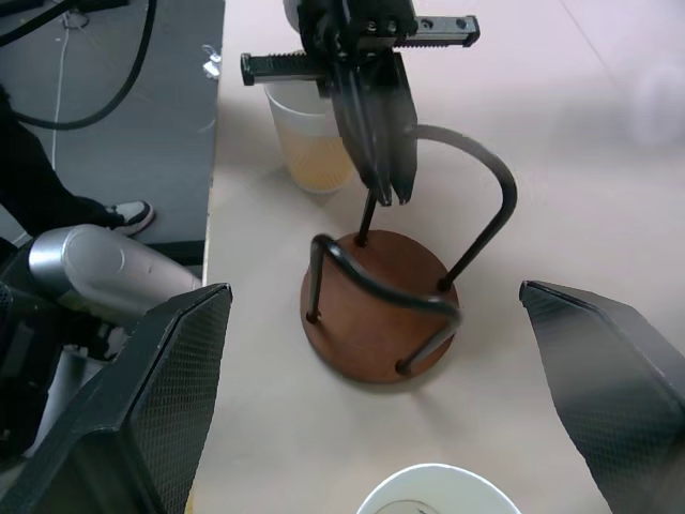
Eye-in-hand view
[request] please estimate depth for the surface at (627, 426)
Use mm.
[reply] It's about 67 millimeters away.
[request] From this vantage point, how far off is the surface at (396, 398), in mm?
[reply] Roughly 260 millimeters.
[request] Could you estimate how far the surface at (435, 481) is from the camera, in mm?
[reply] Maybe 188 millimeters.
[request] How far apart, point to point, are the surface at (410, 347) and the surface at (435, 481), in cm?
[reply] My estimate is 9.4 centimeters.
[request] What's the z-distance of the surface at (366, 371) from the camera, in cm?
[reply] Close to 26.3 centimeters.
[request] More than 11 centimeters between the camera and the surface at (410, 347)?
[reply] yes
